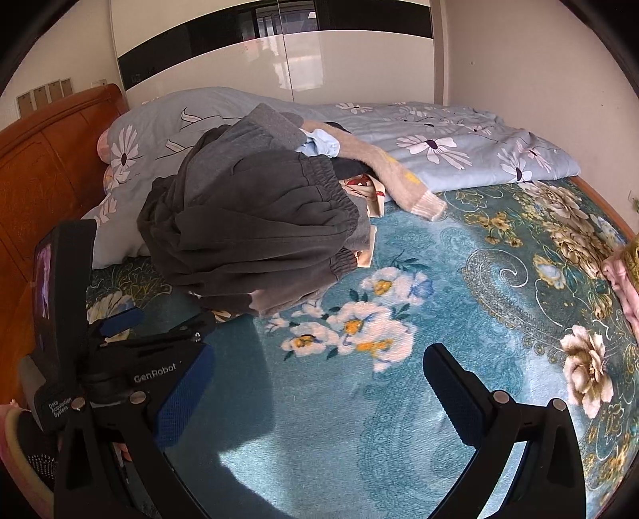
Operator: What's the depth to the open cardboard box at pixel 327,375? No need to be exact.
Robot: I can't answer that: there isn't an open cardboard box in the photo.
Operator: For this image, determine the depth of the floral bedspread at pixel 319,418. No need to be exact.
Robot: 0.24 m from the camera.
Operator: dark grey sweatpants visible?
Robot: Yes.
